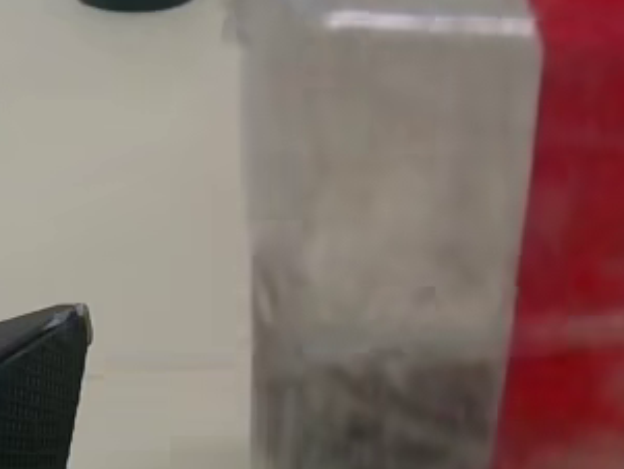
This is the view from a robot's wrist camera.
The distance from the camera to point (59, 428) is 8.8 cm.
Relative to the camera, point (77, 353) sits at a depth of 9.6 cm.
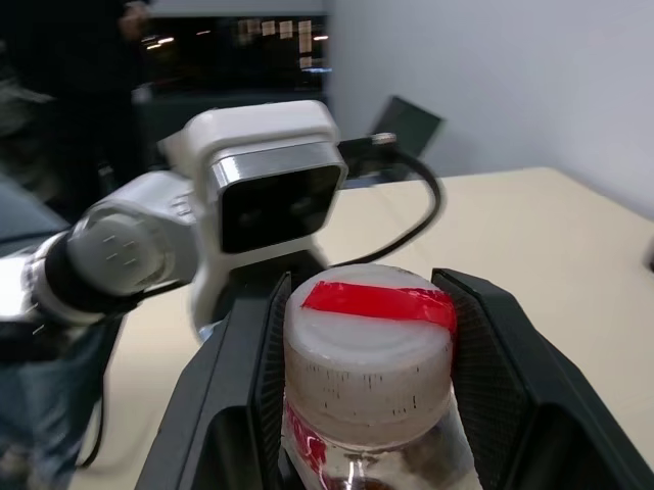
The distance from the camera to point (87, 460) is 29.9 cm.
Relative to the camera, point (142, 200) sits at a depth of 21.1 cm.
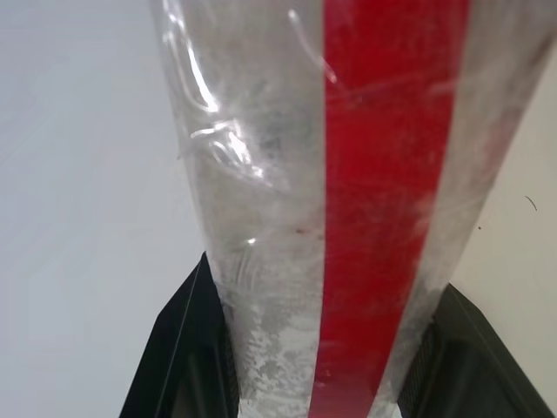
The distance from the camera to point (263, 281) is 6.2 cm.
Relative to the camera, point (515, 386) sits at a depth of 6.0 cm.
